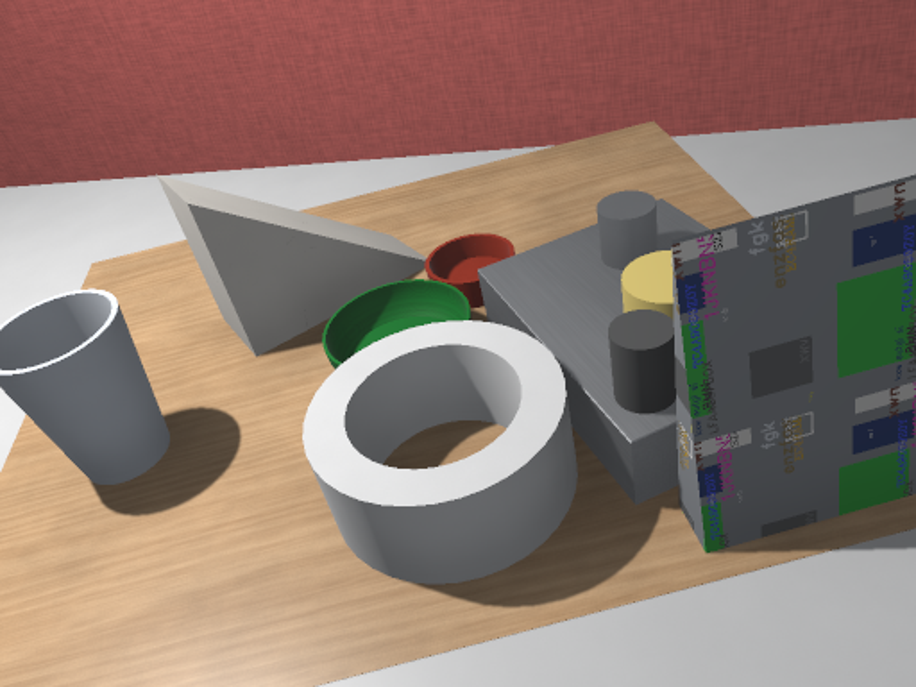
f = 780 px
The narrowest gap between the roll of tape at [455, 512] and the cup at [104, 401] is 0.099 m.
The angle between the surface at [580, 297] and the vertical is 90°.
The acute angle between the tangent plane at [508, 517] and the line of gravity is 0°.
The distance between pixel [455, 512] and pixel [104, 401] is 0.187 m.
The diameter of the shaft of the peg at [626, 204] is 0.029 m.
